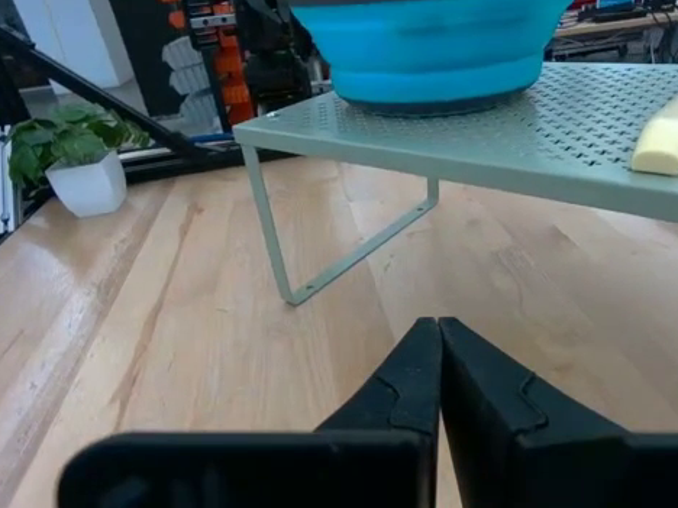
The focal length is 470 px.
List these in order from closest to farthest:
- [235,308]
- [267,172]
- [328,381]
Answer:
[328,381] → [235,308] → [267,172]

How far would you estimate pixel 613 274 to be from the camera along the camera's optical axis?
366mm

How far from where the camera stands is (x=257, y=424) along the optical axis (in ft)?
0.979

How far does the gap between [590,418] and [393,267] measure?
0.372 meters

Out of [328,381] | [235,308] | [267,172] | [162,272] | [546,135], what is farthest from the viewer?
[267,172]

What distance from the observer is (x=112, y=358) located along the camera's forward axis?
380 mm

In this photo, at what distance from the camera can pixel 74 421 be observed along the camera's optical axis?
0.328m

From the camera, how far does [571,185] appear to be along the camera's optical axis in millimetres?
183

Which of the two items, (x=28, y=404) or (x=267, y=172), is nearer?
(x=28, y=404)

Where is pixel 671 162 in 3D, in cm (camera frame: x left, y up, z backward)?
(-12.7, 3.5, -16.6)

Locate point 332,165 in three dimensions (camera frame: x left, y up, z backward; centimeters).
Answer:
(0.8, 12.8, -68.8)

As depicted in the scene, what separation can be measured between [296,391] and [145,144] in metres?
0.536

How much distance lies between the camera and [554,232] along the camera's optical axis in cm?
43.7

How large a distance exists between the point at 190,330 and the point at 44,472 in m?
0.132

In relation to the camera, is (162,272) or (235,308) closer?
(235,308)

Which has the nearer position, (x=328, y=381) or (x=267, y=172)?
(x=328, y=381)

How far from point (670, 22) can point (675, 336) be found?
2.675m

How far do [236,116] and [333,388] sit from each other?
8.829 feet

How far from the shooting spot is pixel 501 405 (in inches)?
2.45

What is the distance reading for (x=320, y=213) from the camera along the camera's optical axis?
55.1cm

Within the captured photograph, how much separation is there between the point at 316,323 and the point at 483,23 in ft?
0.794

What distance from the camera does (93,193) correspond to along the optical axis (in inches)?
24.63

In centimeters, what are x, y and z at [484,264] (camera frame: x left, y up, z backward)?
(-13.1, -0.9, -41.0)
